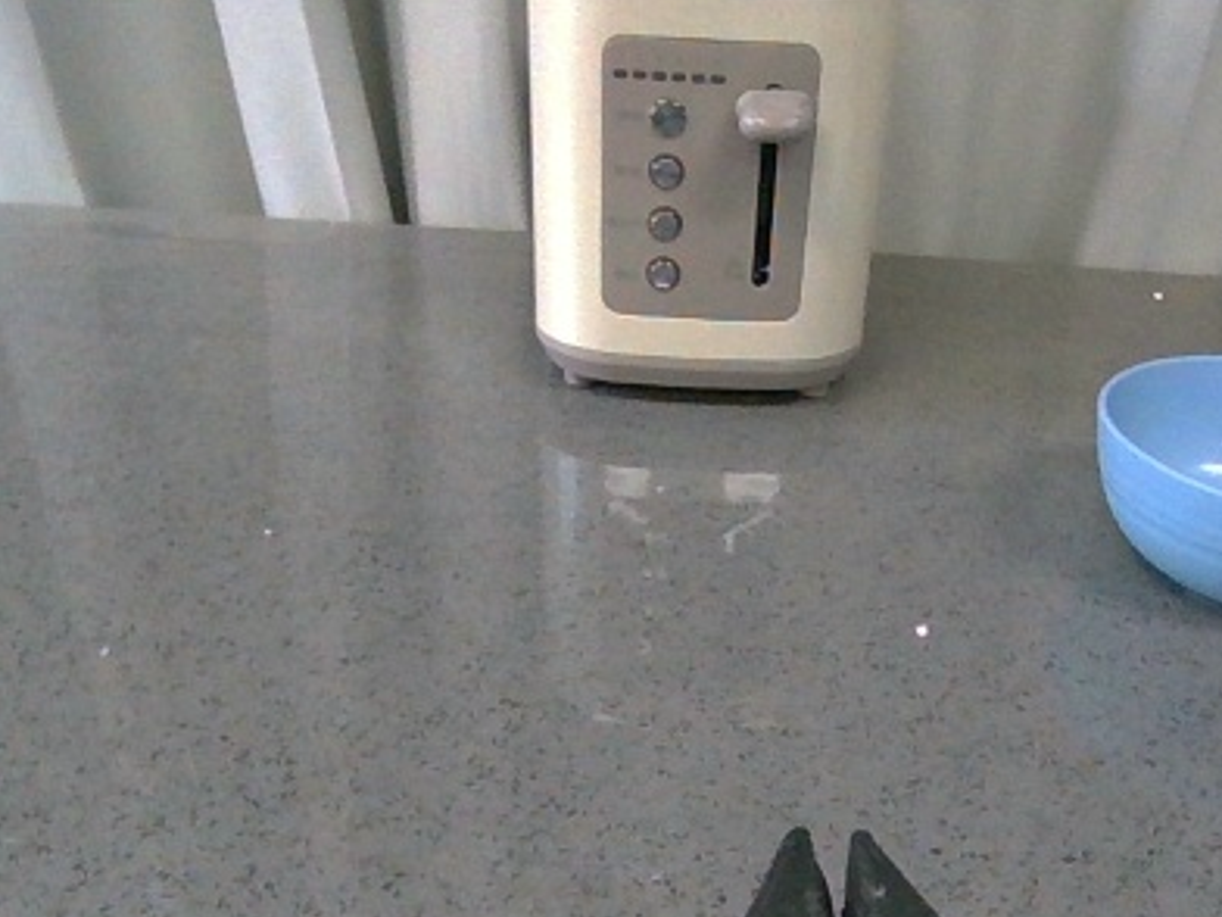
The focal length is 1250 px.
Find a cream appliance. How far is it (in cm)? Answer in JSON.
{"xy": [706, 48], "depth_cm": 47.3}
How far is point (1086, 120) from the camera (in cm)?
74.3
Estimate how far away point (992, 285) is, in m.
0.737
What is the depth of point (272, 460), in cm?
50.3
